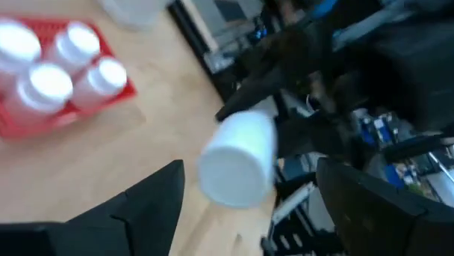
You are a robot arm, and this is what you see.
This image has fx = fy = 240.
Depth of the red basket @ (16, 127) from the viewer? Reply in plain English.
I'd estimate 22.7 cm.
Suppose you drive the end effector forward by 6.3 cm. Would you still come up short of the pill bottles? Return a boolean.
true
Gripper needs to face the pill bottles. What's the shift across and up/down? Reply in plain English.
17.7 cm left and 2.5 cm up.
Would you say the red basket is left or right of the gripper? Reply in plain English.
Left, I think.
